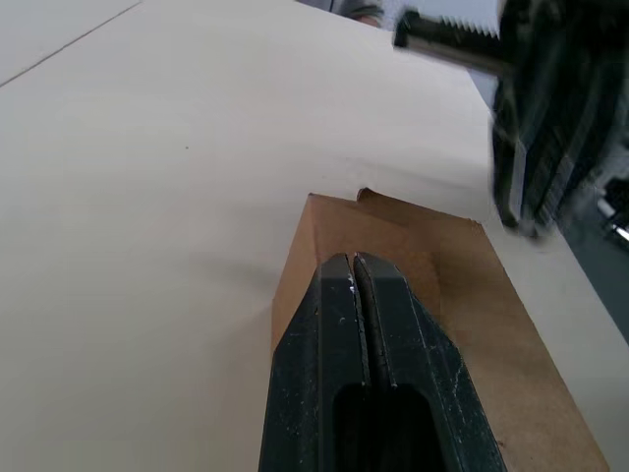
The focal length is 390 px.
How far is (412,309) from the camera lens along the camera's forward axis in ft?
0.222

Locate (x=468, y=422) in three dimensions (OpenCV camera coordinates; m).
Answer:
(0.022, 0.026, 0.054)

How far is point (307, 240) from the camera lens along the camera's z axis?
0.115m

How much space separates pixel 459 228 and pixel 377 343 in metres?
0.082

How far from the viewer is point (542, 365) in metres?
0.100

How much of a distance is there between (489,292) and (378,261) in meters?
0.048

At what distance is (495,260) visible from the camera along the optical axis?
12.4 centimetres

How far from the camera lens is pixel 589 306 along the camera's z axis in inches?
8.95

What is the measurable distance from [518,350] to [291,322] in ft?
0.221

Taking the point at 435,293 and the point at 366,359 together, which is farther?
the point at 435,293

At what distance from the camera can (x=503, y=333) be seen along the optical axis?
10.4 centimetres

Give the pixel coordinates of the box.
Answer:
(490,324)

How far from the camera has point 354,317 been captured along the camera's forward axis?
0.066 m

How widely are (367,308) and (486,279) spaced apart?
63 millimetres

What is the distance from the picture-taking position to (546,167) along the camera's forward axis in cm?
9.1

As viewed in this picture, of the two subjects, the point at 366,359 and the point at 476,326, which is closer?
the point at 366,359

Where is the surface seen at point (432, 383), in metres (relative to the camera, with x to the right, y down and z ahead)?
(0.017, 0.022, 0.057)

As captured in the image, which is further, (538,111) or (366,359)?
(538,111)
